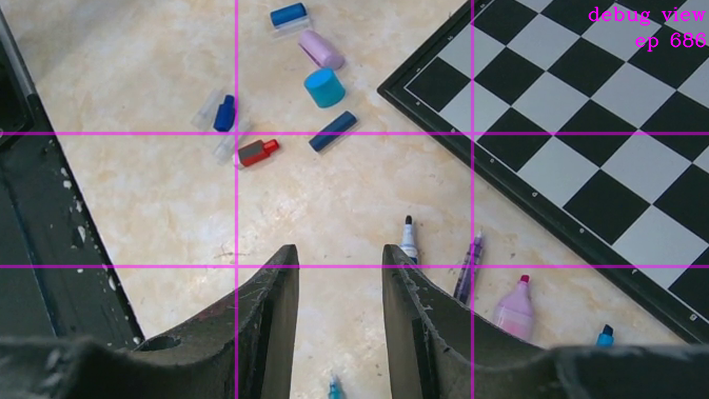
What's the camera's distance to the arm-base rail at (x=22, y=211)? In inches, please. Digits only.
17
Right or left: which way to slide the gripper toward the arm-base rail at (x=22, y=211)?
left
